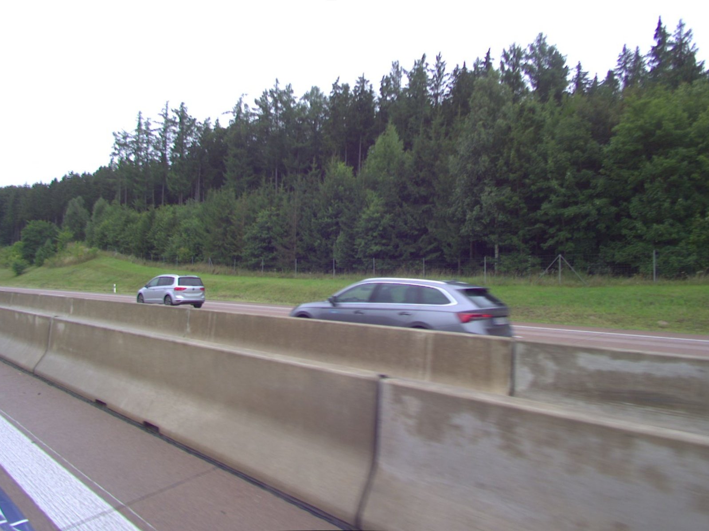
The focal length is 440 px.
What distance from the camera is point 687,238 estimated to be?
2719cm

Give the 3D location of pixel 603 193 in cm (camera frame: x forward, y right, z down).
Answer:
(3102, 1697, -482)

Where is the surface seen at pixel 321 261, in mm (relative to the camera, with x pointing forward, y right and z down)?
(46099, -3463, -454)

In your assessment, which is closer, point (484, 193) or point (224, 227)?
point (484, 193)

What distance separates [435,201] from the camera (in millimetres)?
40423

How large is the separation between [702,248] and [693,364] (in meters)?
29.6

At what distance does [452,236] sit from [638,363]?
113 feet

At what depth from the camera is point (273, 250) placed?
172 feet

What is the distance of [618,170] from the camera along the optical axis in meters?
28.9

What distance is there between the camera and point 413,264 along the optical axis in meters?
40.5

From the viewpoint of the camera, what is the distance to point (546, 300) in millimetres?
24587

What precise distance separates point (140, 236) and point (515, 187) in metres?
65.4

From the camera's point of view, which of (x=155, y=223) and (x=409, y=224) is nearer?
(x=409, y=224)

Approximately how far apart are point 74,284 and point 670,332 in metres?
77.2

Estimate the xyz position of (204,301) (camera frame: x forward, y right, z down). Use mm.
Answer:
(19111, -6570, 1527)

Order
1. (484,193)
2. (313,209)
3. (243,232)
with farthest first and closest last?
1. (243,232)
2. (313,209)
3. (484,193)

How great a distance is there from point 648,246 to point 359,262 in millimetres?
23203

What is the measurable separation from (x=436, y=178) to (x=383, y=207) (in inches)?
222

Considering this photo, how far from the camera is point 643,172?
92.3 ft

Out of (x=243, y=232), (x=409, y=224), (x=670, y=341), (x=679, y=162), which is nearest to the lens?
(x=670, y=341)

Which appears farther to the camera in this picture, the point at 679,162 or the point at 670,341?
the point at 679,162

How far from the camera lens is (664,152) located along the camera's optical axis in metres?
27.9

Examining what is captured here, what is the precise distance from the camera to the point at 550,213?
107ft
